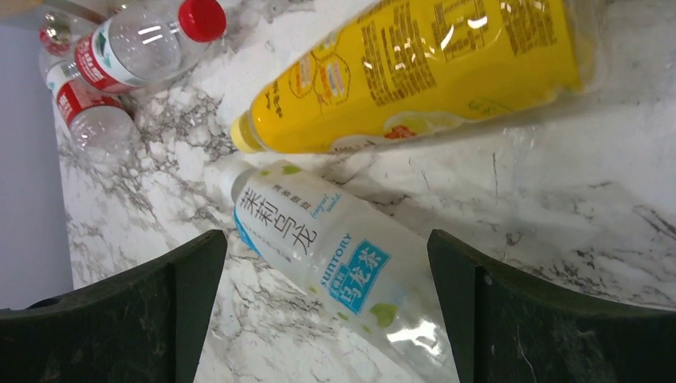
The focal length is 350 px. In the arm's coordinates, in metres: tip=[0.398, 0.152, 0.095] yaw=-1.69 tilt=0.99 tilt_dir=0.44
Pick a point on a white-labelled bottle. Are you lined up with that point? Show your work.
White-labelled bottle: pixel (335, 255)
Spot straight below the gripper: (357, 228)
Gap right in the image: about -0.006 m
Gap up in the image: about -0.013 m
Image right, in the arm's axes = (cos(yaw), sin(yaw)) = (cos(-1.69), sin(-1.69)) = (-0.119, -0.993)
Image up, in the arm's axes = (-sin(yaw), cos(yaw)) = (0.993, -0.119)
Move = gap right * image right + gap up * image up = -0.006 * (-0.119, -0.993) + (-0.013) * (0.993, -0.119) = (-0.012, 0.008) m
Target = tip + move = (0.398, 0.152) + (-0.012, 0.008) = (0.386, 0.160) m
Length of the move = sqrt((-0.012)^2 + 0.008^2) = 0.014 m
Lined up (within 0.02 m)? 0.014 < 0.02, so yes
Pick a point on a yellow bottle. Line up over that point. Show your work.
Yellow bottle: pixel (422, 72)
Spot straight below the gripper: (357, 228)
Gap right in the image: about 0.040 m
Gap up in the image: about 0.065 m
Image right, in the arm's axes = (cos(yaw), sin(yaw)) = (cos(-1.69), sin(-1.69)) = (-0.119, -0.993)
Image up, in the arm's axes = (-sin(yaw), cos(yaw)) = (0.993, -0.119)
Move = gap right * image right + gap up * image up = 0.040 * (-0.119, -0.993) + 0.065 * (0.993, -0.119) = (0.060, -0.047) m
Target = tip + move = (0.398, 0.152) + (0.060, -0.047) = (0.458, 0.105) m
Length of the move = sqrt(0.060^2 + (-0.047)^2) = 0.076 m
Already lined up (within 0.02 m)? 0.076 >= 0.02, so no
